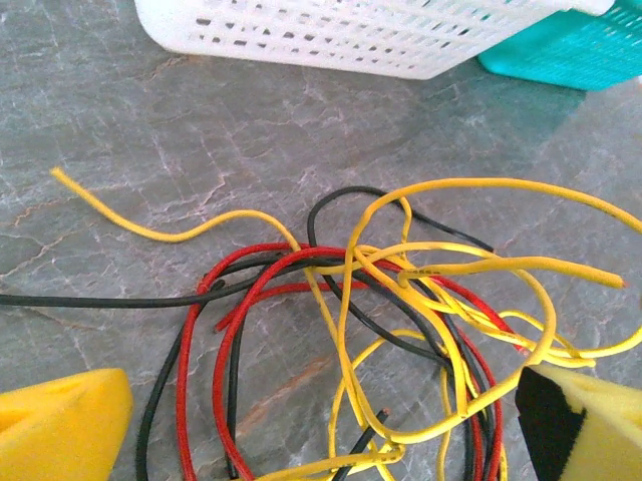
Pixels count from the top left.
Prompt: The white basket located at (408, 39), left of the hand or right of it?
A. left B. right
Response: B

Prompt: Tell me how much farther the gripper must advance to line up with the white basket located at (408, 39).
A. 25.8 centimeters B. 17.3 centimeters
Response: B

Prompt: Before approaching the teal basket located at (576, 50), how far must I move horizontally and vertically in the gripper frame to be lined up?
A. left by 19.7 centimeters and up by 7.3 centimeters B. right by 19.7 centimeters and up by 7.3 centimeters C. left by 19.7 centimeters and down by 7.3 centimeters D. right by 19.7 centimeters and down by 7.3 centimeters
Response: B

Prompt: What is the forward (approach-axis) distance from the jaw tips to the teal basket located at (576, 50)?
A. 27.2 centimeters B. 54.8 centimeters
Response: A

